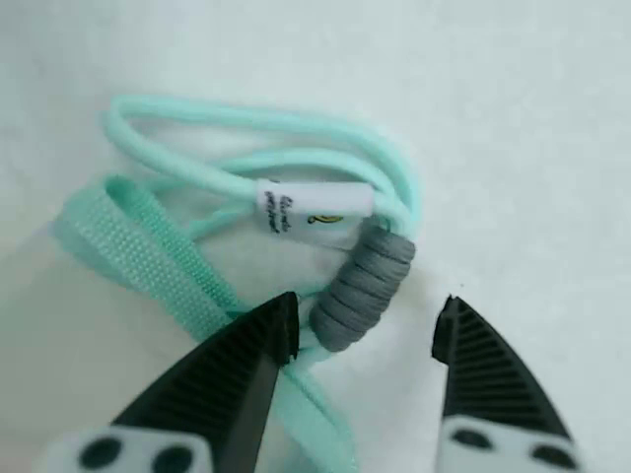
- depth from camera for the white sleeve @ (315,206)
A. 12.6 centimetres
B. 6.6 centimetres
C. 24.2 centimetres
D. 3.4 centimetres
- A.
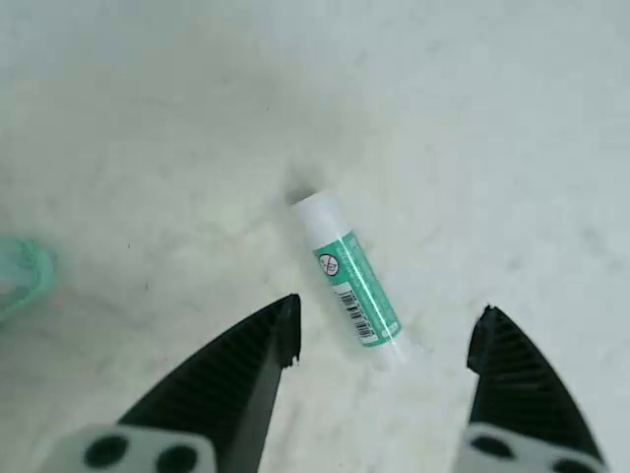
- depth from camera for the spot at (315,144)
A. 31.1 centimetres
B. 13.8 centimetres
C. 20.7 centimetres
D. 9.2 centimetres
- C.
